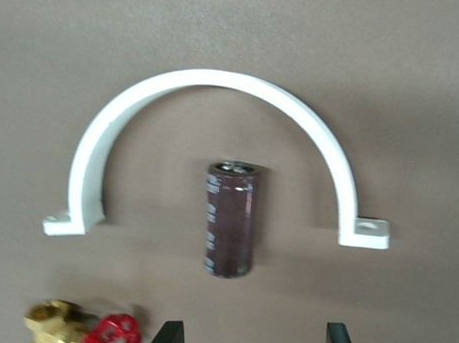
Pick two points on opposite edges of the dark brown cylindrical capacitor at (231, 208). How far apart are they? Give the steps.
True span ≈ 6.7 cm
Edges: (224, 278), (237, 161)
Span in pixels = √((237 − 224)² + (278 − 161)²) = 118 px
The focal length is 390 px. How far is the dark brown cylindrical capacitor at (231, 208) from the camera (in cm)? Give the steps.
Distance = focal length × true span ÷ span in pixels = 390 × 6.7 ÷ 118 = 22.1 cm
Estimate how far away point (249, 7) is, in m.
0.197
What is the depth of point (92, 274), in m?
0.261
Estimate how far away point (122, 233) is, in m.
0.248
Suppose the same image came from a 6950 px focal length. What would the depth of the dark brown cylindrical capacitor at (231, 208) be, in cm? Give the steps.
Distance = focal length × true span ÷ span in pixels = 6950 × 6.7 ÷ 118 = 394.6 cm
